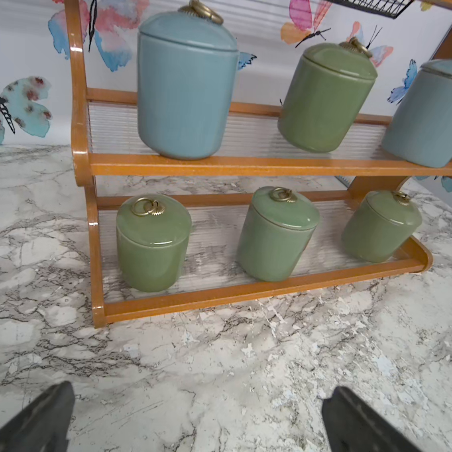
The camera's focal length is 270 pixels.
Toward the blue canister @ (185, 45), does the green canister @ (281, 216) need to move up or down in the image? -> Up
The green canister @ (281, 216) right of hand? True or false? -> True
Which way does the blue canister @ (185, 45) have to go in the picture to reach the yellow-green canister @ (385, 221)? Up or down? -> Down
right or left: where does the green canister @ (281, 216) have to go to get to the blue canister @ (185, 45)? -> Left
Quick one: is the yellow-green canister @ (385, 221) farther from the lens than the blue canister @ (185, 45), or closer? -> Farther
Would carrying the green canister @ (281, 216) to the blue canister @ (185, 45) move it farther from the camera or closer to the camera? -> Closer
Would a person carrying the blue canister @ (185, 45) over to the yellow-green canister @ (385, 221) have to move it toward the right or the left side of the photo? -> Right
